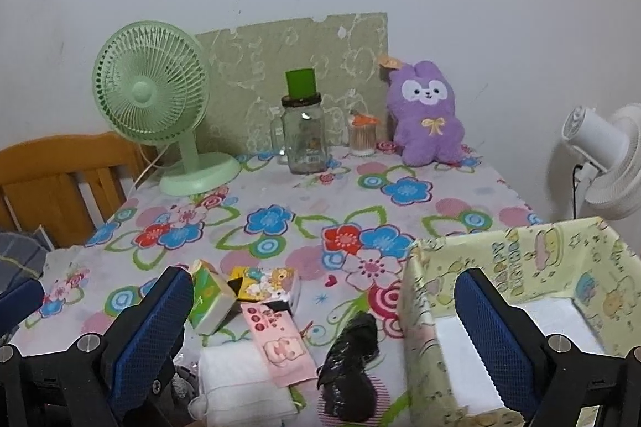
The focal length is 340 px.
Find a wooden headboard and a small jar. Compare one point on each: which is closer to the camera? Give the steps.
Wooden headboard: at (32, 175), depth ≈ 73.5 cm
Small jar: at (303, 114), depth ≈ 57.7 cm
Compare the depths: 57.7 < 73.5
Answer: small jar
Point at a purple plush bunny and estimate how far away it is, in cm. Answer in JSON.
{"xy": [429, 133], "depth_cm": 58.2}
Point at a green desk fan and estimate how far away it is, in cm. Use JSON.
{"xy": [149, 73], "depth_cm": 45.5}
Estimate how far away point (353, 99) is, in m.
0.70
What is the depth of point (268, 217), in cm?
49.4
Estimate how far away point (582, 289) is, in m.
0.24
